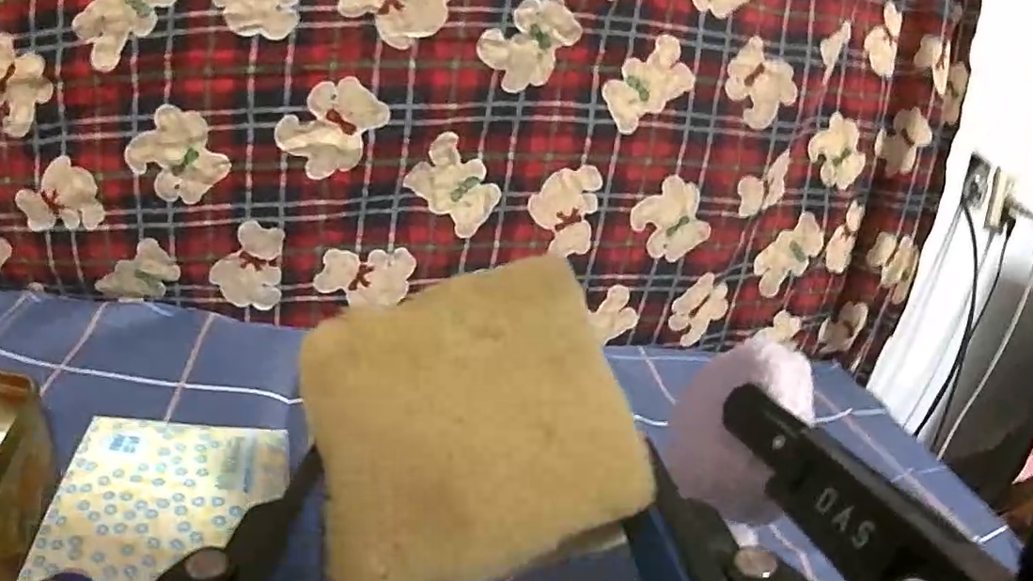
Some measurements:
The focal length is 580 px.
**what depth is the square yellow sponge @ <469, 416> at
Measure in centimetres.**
about 10.0 centimetres

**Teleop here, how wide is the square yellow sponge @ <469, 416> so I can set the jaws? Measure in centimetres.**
about 5.6 centimetres

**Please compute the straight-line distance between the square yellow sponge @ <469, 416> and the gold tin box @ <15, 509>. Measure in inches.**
about 8.6 inches

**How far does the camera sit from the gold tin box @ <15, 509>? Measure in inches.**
about 6.8 inches

